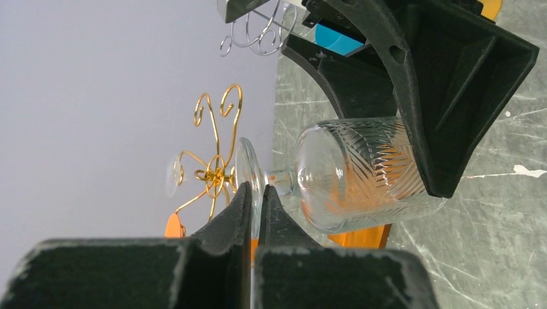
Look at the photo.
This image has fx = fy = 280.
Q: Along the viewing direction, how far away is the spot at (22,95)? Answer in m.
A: The camera is 0.530m from the spot at (22,95).
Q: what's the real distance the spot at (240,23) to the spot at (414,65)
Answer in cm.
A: My estimate is 82.1cm.
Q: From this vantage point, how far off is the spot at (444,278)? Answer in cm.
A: About 40.9cm.
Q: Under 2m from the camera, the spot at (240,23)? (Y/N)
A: Y
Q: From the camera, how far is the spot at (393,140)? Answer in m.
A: I'd say 0.150m.
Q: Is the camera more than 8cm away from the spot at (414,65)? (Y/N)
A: Y
